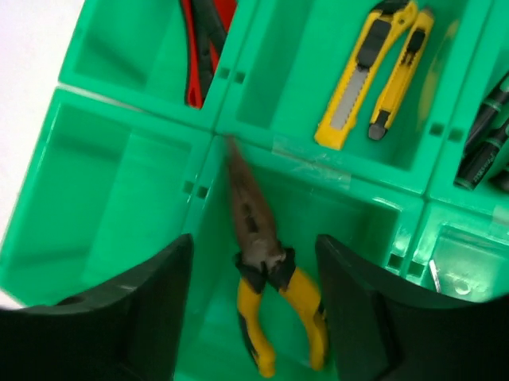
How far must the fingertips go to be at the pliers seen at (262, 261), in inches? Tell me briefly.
About 1.9 in from the pliers seen at (262, 261).
